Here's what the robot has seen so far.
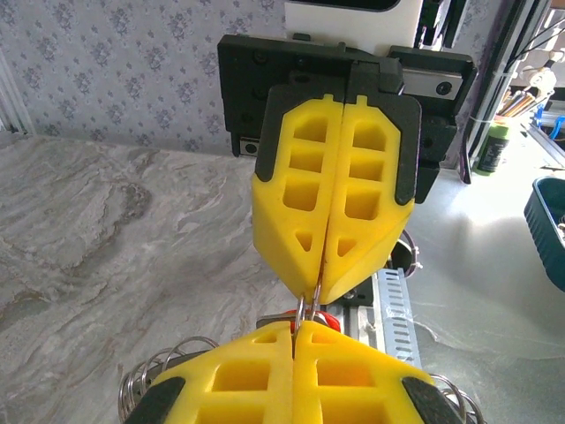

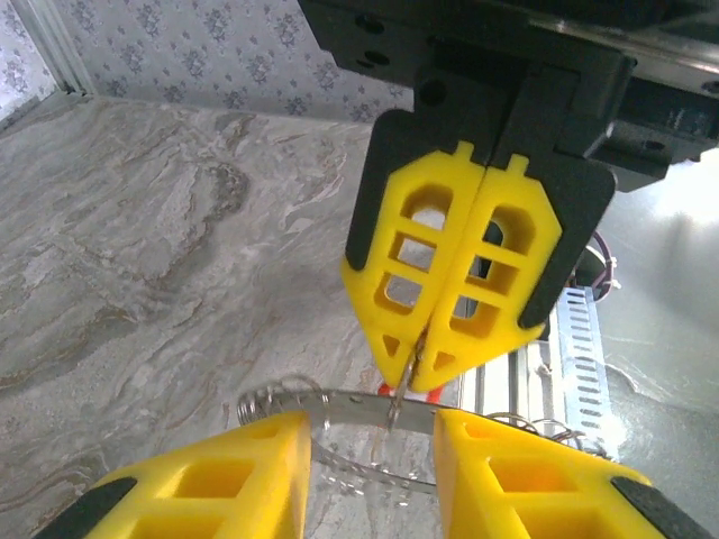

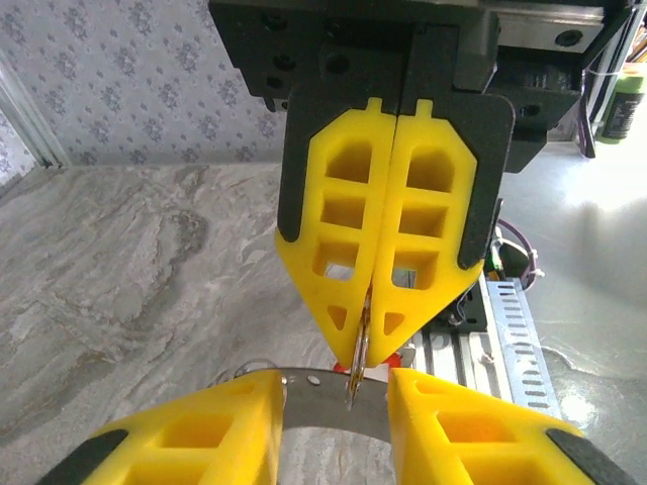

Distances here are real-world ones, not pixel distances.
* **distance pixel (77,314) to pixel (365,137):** 52.2cm
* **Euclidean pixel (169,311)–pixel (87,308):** 11.1cm
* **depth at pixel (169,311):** 48.1cm
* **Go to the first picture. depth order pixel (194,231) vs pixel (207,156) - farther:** pixel (207,156)
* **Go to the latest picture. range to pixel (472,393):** 7.6cm
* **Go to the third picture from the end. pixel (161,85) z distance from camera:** 74.0cm
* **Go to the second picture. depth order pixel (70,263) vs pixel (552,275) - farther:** pixel (70,263)
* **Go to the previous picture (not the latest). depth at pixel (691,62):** 8.8cm
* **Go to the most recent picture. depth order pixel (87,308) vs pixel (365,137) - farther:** pixel (87,308)
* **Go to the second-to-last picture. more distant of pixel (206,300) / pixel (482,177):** pixel (206,300)
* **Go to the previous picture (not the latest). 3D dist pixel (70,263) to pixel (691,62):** 56.7cm
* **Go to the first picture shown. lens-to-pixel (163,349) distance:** 38.8cm
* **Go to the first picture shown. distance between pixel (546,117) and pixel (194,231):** 100.5cm
